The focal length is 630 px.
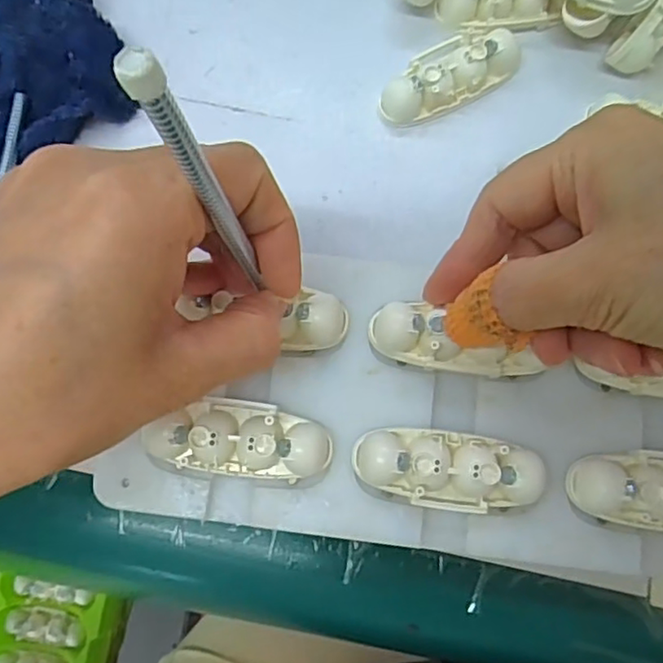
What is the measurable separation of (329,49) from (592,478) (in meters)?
0.204

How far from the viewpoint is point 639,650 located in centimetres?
22.5

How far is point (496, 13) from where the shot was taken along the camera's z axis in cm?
26.6

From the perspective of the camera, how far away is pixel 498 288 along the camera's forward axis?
179 mm

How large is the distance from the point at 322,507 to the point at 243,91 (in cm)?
17.6

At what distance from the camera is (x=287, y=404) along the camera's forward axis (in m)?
0.224

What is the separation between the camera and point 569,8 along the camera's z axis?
0.254 metres

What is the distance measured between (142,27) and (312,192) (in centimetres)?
10.6

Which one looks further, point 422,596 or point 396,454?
point 422,596

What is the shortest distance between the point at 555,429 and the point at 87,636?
1.322ft

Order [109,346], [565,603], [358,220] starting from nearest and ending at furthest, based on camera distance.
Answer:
[109,346] → [565,603] → [358,220]

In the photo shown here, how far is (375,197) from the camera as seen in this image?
26.1 centimetres

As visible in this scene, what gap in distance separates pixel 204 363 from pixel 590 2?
0.679 feet

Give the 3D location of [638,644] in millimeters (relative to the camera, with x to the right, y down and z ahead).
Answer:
(110, 112, 225)

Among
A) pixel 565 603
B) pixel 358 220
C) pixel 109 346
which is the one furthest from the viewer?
pixel 358 220

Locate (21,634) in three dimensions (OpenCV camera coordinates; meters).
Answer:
(-0.234, 0.229, 0.475)

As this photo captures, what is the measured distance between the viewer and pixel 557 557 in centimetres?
21.3

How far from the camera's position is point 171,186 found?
141 mm

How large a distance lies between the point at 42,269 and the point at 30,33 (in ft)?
0.585

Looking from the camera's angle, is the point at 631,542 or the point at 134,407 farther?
the point at 631,542

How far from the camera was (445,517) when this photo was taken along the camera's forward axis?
21.6cm

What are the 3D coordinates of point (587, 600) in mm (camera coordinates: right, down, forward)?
(92, 97, 227)

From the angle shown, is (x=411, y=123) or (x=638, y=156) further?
(x=411, y=123)
